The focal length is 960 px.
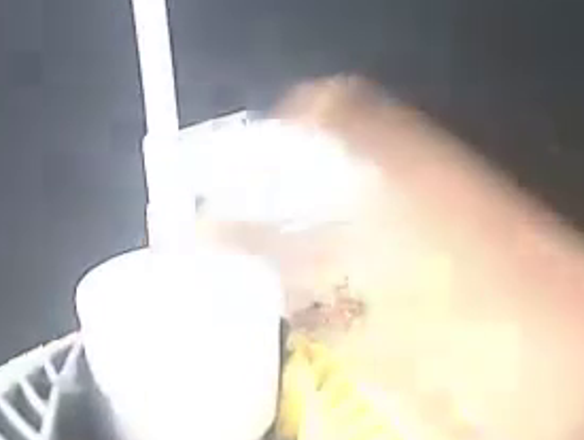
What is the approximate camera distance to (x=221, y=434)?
0.12 metres

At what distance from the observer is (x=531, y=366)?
35.2 centimetres

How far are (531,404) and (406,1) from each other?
0.554ft

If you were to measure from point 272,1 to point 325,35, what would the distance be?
3.0 centimetres

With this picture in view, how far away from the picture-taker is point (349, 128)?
0.39 metres

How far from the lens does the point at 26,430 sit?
10.6 centimetres

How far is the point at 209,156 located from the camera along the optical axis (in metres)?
0.41

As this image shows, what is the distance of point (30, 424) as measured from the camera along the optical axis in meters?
0.11

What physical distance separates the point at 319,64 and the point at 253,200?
0.06 metres

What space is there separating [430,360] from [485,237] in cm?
5.1

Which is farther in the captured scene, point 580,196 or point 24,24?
point 24,24

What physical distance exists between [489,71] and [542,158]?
0.04 m

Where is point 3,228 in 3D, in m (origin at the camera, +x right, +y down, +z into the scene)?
(-0.128, 0.004, 0.422)

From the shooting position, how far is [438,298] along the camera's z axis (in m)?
0.37

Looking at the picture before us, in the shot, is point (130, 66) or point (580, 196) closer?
point (580, 196)

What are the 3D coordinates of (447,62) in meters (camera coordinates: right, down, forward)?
(0.062, -0.063, 0.392)

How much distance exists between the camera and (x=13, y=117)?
43.9 centimetres

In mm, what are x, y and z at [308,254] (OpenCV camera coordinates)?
(7, 13, 385)

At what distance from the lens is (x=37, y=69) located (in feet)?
1.46

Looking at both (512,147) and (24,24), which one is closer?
(512,147)
